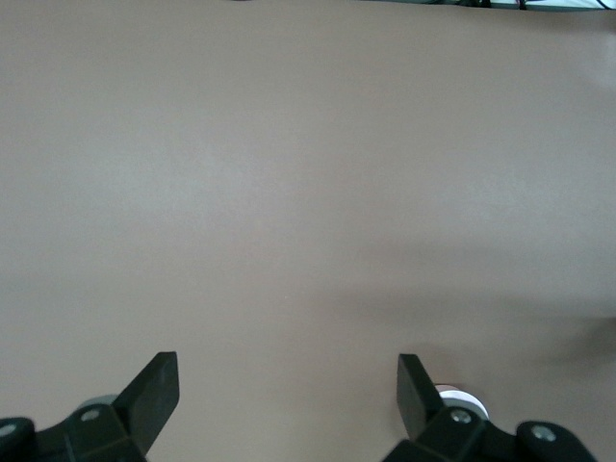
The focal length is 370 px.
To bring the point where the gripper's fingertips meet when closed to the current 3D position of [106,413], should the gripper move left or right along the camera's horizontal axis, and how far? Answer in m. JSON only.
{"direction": "left", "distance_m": 0.048}

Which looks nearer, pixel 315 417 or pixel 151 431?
pixel 151 431

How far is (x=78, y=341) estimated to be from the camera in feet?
2.003

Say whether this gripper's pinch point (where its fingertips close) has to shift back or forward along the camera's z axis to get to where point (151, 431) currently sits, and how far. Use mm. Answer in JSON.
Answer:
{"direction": "back", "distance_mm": 39}

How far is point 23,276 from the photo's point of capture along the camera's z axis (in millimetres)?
605

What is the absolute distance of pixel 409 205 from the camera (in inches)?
23.43

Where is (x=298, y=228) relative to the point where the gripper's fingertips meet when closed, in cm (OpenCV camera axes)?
(-0.9, -7.3, 43.4)

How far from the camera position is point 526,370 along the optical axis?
60.8cm

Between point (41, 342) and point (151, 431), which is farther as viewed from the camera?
point (41, 342)

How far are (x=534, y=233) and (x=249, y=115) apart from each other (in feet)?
1.618

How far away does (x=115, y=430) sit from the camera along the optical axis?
9.7cm

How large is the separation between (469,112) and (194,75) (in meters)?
0.437

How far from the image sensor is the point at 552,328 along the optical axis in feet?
1.981

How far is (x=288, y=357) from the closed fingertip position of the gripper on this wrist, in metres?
0.467

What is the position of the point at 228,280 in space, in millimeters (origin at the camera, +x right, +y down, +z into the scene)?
(-133, 73, 603)

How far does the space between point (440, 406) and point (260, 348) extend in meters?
0.526

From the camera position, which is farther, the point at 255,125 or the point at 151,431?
the point at 255,125

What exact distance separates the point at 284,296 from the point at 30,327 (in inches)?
16.67

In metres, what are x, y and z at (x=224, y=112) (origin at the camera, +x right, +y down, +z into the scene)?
(-0.136, -0.195, 0.589)

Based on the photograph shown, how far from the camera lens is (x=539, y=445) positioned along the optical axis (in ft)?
0.299

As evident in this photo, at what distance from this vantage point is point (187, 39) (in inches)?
22.96

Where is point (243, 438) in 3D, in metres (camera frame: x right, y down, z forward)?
(-0.112, 0.339, 0.619)

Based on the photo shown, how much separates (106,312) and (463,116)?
65.7cm

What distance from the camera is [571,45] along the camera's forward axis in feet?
1.904

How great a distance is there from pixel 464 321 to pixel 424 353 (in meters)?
0.082
